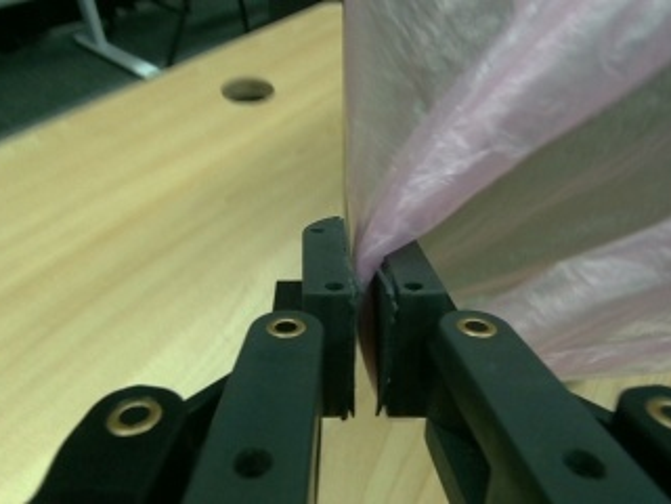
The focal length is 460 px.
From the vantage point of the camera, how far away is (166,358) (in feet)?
0.767

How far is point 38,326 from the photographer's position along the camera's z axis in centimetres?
23.9

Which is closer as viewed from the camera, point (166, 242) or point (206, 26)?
point (166, 242)

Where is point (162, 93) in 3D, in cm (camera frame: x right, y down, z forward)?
(-16.0, -14.6, 41.2)

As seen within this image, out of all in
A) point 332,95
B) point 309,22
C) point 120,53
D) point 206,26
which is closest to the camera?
point 332,95

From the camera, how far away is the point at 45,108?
1.511m

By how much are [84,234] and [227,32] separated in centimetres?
201.4

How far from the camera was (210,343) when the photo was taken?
0.793 feet

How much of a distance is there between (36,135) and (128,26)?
1.975 m

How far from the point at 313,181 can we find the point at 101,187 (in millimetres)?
153

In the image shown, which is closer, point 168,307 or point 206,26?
point 168,307

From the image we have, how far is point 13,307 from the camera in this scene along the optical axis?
9.68 inches

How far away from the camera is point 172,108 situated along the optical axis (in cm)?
39.7

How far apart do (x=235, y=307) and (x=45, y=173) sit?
192 millimetres

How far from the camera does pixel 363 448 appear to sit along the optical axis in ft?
0.687

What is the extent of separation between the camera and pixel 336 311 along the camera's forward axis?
8.3 centimetres

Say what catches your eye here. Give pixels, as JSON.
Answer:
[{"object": "pink film", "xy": [544, 190]}]

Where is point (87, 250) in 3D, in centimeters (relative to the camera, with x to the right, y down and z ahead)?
(-15.6, -0.1, 27.8)
